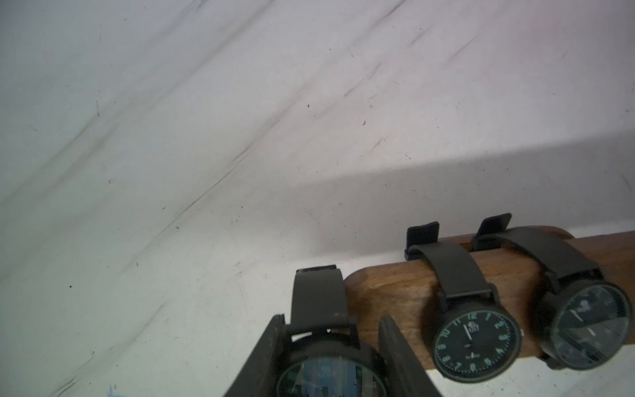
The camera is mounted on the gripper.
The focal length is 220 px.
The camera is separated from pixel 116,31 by 0.281 m.
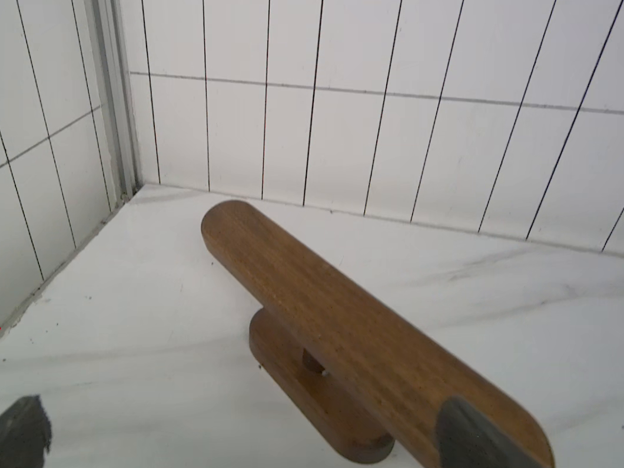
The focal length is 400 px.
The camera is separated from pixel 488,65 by 0.412 m.
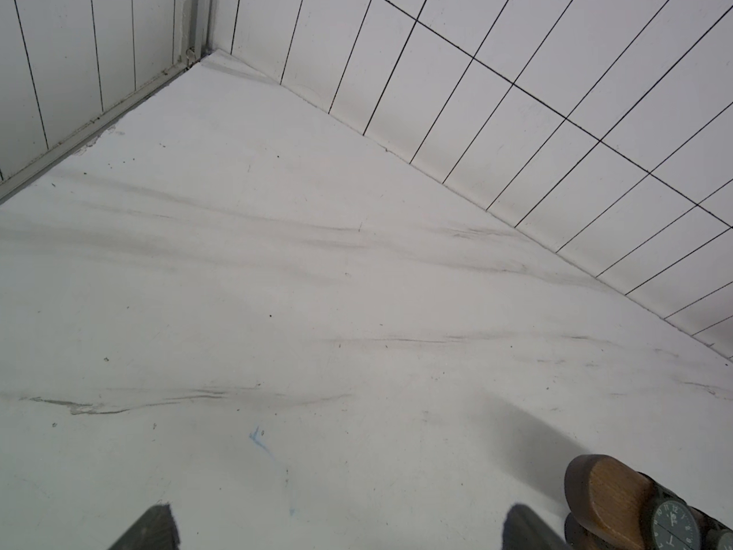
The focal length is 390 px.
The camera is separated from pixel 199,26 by 0.491 m.
